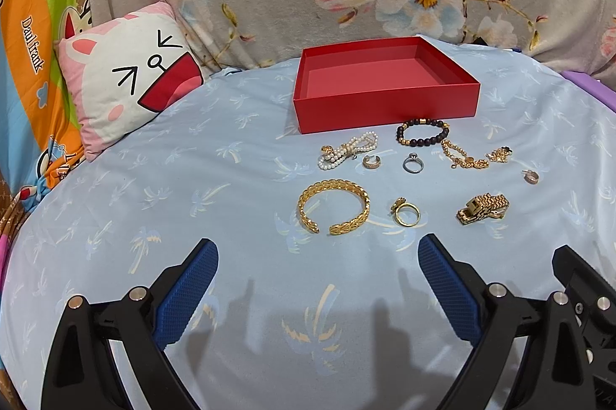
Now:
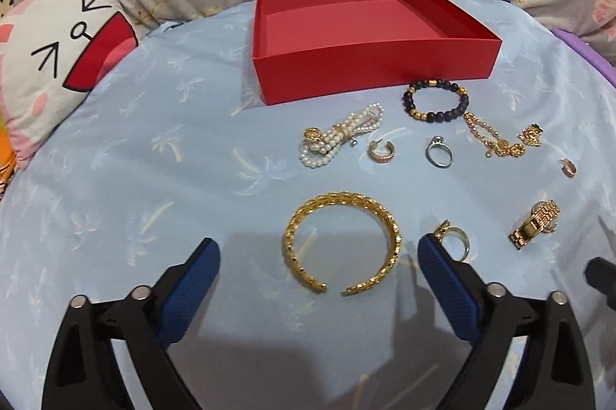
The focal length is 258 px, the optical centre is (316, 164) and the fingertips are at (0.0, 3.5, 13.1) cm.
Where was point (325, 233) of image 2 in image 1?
[324, 203]
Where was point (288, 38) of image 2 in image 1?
[323, 88]
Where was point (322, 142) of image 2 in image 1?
[332, 154]
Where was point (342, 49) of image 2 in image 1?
[359, 95]
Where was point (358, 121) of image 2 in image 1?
[358, 143]
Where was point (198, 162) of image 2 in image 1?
[250, 164]
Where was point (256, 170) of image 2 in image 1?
[288, 169]
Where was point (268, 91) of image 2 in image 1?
[303, 124]
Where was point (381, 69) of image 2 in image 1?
[385, 111]
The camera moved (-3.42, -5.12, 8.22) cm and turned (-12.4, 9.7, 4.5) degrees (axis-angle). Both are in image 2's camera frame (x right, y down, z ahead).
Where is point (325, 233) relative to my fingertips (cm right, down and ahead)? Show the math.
Match in image 1: (324, 203)
Lens distortion: small
With the camera's turn undone = (324, 203) rotated by (12.4, -9.7, -4.5) degrees = (281, 148)
Disparity in y = 148 − 233 = -85 px
Pixels from centre = 148 − 164 = -16 px
Depth = (focal length × move down − pixels from centre × move ahead) ÷ disparity = (258 × (-5.12) − (-16) × 8.22) ÷ (-85) = (-1320.96 − (-131.52)) ÷ (-85) = -1189.44 ÷ (-85) = 14.0 cm
Right of the camera ≈ 0.5 cm
Down from the camera ≈ 3.9 cm
From the fingertips = (right, down, depth) − fingertips = (0.5, 3.9, 14.0) − (0.0, 3.5, 13.1) = (0.5, 0.4, 0.9) cm
Between the fingers? maybe
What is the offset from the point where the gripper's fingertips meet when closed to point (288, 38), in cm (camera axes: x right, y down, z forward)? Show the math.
Match in image 1: (323, 88)
Lens distortion: too large to triangulate
Depth by eye ≈ 29.5 cm
Right of the camera ≈ -3.4 cm
Down from the camera ≈ -15.8 cm
From the fingertips = (right, down, depth) − fingertips = (-3.4, -15.8, 29.5) − (0.0, 3.5, 13.1) = (-3.4, -19.3, 16.4) cm
Between the fingers? no
